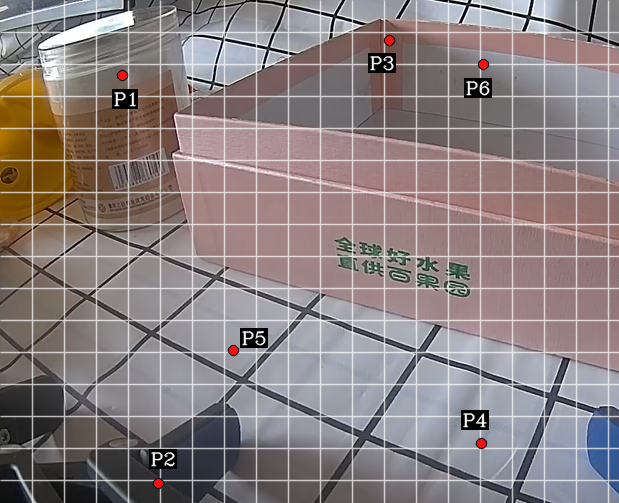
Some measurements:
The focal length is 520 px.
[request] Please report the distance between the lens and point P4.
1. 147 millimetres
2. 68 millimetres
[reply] 1
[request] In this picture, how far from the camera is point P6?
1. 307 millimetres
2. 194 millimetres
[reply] 1
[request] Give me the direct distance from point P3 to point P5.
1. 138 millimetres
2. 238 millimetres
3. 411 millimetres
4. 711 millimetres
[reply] 2
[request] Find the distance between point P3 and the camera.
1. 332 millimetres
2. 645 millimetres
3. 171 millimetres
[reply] 1
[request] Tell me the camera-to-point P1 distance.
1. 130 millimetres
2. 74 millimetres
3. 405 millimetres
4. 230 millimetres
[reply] 4
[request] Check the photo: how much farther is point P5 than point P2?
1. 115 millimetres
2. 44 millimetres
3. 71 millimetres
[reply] 1
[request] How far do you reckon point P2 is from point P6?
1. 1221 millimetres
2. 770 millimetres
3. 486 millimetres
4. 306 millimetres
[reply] 4
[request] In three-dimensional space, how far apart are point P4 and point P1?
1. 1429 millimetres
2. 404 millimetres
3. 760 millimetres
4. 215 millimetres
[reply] 4
